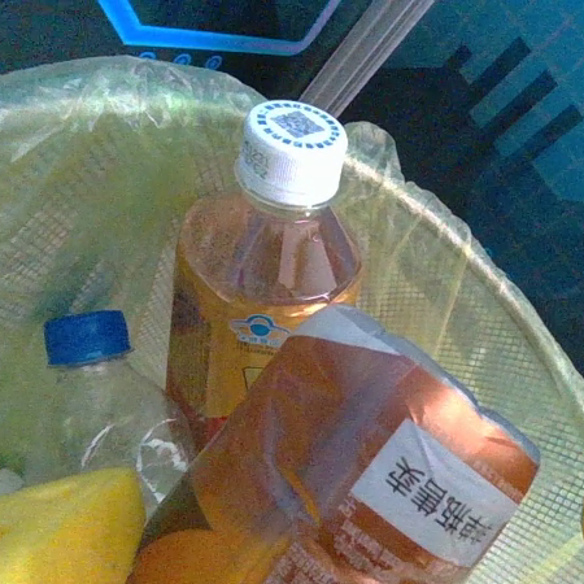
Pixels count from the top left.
If this shot were displayed mirrored, like a selfie preview, is the white cap at [290, 162] on the right or left of the blue cap at [88, 338]?
Left.
Which of the white label at [436, 491] or the white cap at [290, 162] could a straight wire from the camera reach using the shorter length?
The white label.
Flicking between left and right images of a stereo camera here, which would appear to jump less: the blue cap at [88, 338] or the white label at [436, 491]?
The blue cap.
Viewing this image upside down (turned, not mirrored), which side of the blue cap at [88, 338] is the white cap at [290, 162] on, right or left?
Left.
If the white label at [436, 491] were nudged away from the picture's centre line, which way would it travel, right or left?
Right.
Would the left arm have the shorter reach to the white label at [436, 491], if arms stood at the photo's left and right edges?
No.
